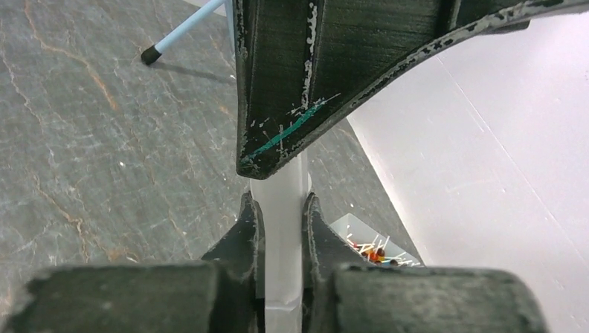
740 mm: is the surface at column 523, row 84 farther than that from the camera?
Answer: no
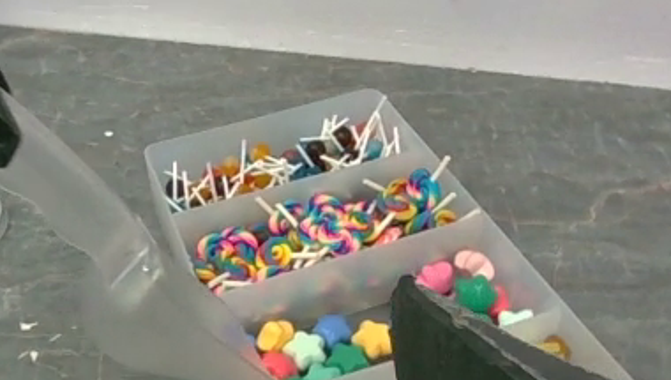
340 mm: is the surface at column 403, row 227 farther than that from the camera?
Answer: yes
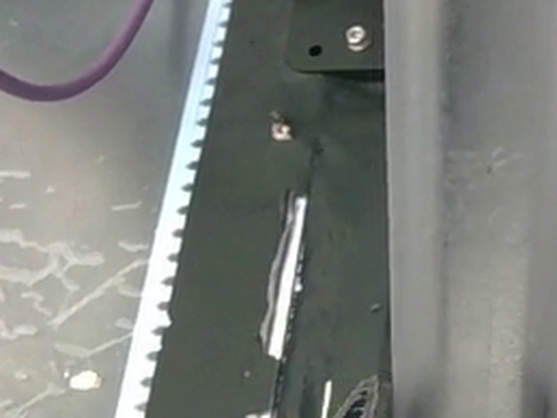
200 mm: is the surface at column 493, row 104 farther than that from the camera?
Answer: no
